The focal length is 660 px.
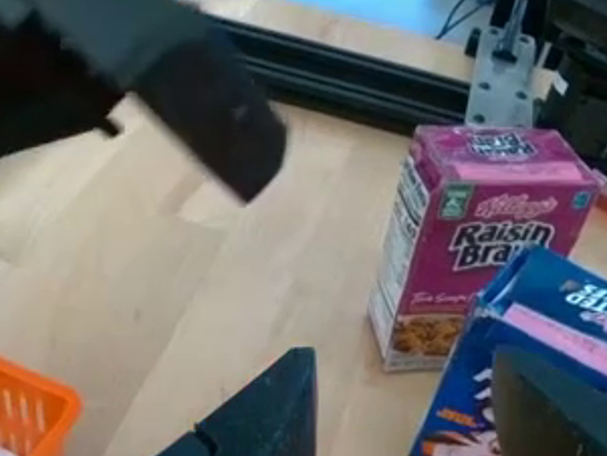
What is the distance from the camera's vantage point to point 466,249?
276 mm

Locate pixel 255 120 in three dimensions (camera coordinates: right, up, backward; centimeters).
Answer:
(-1.0, 2.2, -13.8)

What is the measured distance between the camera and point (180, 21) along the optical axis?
117mm

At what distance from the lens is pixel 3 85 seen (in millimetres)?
172

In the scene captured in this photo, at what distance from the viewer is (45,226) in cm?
37.5

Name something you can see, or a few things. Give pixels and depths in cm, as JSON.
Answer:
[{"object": "blue box", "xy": [587, 339], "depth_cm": 19.9}, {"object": "pink box", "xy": [476, 239], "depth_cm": 27.4}]

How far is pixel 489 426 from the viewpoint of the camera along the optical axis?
0.231 meters

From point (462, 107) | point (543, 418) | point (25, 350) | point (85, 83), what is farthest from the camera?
point (462, 107)

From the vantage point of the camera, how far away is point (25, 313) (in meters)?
0.328

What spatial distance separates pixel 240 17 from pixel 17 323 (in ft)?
1.207

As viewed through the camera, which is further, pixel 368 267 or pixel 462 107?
pixel 462 107

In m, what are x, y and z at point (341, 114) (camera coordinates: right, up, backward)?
(0.030, 0.086, -0.498)

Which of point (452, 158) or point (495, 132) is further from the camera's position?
point (495, 132)

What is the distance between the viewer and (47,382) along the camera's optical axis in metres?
0.237

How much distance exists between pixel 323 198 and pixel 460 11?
262.5 centimetres

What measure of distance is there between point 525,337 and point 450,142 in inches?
3.96

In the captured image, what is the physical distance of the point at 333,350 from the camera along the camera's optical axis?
334mm

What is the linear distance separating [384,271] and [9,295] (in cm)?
18.9
